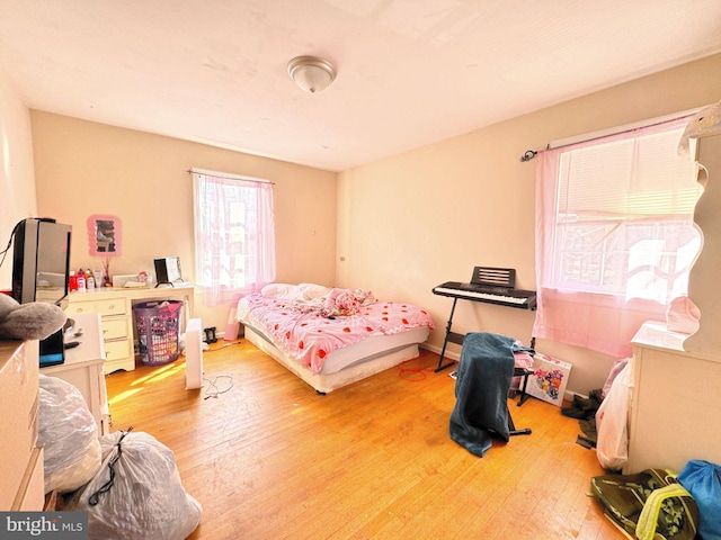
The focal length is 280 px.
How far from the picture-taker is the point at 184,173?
3.49m

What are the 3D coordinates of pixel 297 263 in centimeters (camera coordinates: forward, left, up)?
(459, 101, 10)

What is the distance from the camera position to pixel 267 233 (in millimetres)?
4074

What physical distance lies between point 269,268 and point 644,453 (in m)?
3.99

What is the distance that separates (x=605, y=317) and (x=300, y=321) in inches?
103

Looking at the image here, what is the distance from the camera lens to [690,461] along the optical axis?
1.40 metres

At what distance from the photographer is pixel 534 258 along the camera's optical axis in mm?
2650

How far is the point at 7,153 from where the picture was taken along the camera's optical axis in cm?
205

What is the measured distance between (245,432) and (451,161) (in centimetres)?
327

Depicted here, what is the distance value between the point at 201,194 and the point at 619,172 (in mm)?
4179

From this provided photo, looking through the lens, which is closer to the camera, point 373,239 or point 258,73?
point 258,73

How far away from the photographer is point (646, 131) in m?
2.00

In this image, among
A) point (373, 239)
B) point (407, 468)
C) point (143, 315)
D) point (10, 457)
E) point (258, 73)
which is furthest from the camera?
point (373, 239)

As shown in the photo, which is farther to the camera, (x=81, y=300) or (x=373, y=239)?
(x=373, y=239)

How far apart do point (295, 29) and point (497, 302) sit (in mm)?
2491

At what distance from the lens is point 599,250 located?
226cm

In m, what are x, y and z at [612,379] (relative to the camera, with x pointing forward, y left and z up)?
(2.12, -1.87, -0.82)

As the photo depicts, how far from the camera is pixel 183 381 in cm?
269

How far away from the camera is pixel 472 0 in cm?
145

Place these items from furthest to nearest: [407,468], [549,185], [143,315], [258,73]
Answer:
[143,315] > [549,185] > [258,73] > [407,468]

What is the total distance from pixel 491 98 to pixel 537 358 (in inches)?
90.4

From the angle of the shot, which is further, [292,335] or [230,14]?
[292,335]

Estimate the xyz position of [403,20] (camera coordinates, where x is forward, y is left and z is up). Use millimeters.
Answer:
(1581, -241, 1385)
